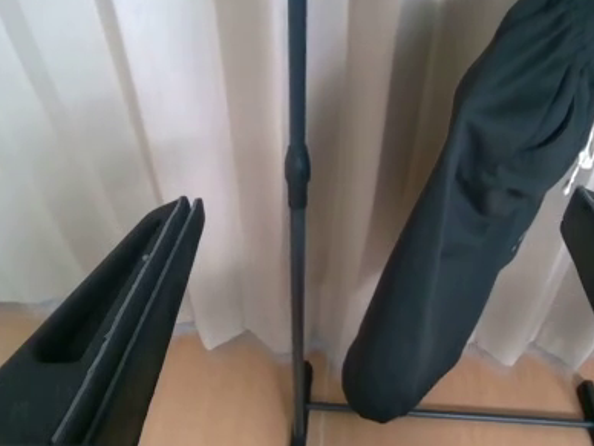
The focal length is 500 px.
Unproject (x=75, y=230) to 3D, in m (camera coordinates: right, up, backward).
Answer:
(-0.509, -0.017, -1.221)

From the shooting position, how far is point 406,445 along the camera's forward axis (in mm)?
1194

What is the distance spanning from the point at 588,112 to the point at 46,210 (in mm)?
1112

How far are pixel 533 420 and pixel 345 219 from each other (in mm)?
740

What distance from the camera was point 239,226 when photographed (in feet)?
3.651

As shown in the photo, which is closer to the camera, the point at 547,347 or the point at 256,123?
the point at 256,123

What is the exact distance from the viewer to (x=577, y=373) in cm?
130.8

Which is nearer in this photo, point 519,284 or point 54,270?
point 519,284

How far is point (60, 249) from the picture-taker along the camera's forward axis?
4.223 ft

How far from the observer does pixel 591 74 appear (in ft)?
1.498

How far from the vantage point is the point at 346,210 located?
0.987 m

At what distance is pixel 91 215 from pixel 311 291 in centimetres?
52.8

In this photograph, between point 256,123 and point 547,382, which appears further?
point 547,382

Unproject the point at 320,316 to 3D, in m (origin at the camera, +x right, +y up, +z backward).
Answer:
(0.063, -0.235, -1.277)

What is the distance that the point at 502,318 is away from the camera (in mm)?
1192

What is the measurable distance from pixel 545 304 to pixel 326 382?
589 millimetres

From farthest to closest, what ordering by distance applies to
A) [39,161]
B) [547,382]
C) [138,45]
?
[547,382]
[39,161]
[138,45]

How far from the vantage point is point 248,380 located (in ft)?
4.396

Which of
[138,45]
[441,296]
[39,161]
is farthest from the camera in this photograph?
[39,161]

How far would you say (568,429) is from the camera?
1198 millimetres

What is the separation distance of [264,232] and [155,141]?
0.289 metres

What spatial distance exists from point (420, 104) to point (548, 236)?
0.397m

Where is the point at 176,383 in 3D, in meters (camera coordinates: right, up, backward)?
(-0.309, -0.418, -1.343)
